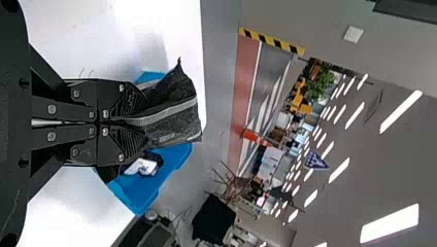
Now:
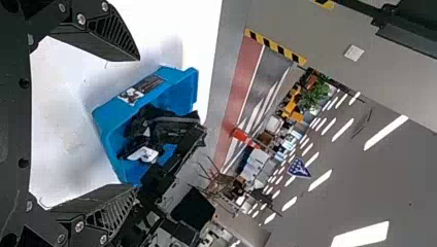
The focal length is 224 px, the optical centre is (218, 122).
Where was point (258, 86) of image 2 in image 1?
[261, 84]
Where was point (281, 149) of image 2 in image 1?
[295, 144]
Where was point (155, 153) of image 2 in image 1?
[153, 164]
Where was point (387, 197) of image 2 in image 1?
[412, 178]
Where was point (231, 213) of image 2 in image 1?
[253, 215]
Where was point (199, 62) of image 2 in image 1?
[187, 63]
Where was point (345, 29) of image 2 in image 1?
[340, 11]
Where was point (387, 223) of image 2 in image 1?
[416, 206]
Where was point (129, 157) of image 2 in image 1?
[126, 172]
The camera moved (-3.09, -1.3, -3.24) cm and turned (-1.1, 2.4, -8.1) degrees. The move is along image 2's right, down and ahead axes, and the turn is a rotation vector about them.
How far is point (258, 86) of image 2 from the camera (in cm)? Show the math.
In image 1: (261, 84)
Lens distortion: small
Without the rotation = (261, 84) rotated by (1.1, -2.4, 8.1) degrees = (257, 86)
Shift in x = 257 − 258 = -1 px, too small to triangulate
Depth by eye ≈ 486.7 cm
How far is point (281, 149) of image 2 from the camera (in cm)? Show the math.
In image 1: (295, 144)
Lens distortion: small
Without the rotation = (295, 144) rotated by (1.1, -2.4, 8.1) degrees = (281, 149)
Shift in x = 281 − 281 = 0 px, too small to triangulate
Depth by eye ≈ 1032.2 cm
